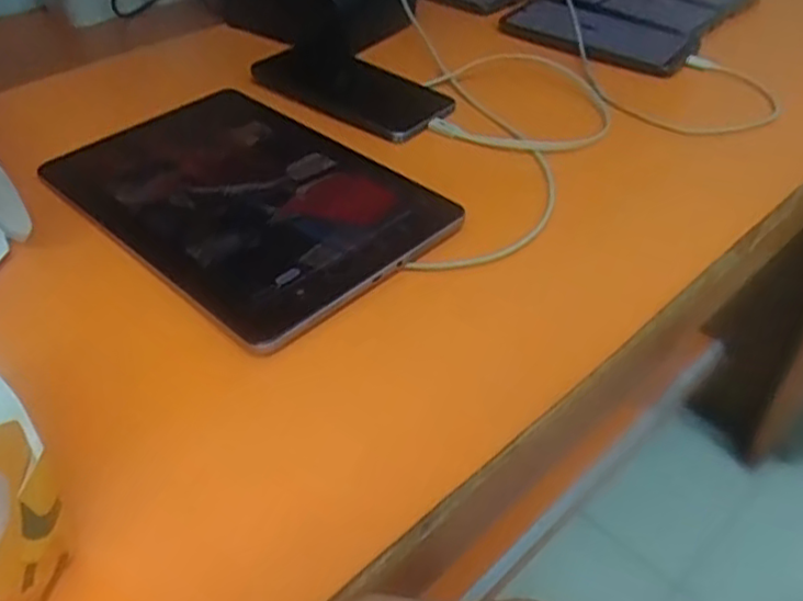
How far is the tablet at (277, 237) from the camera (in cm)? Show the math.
Edges: (38, 170), (464, 212)
True size ≈ 27.9 cm
Size in the image = √((464 − 38)² + (212 − 170)²) = 428 px
Focal length ≈ 720 px
Distance from the camera = focal length × true size ÷ size in the image = 720 × 27.9 ÷ 428 = 46.9 cm
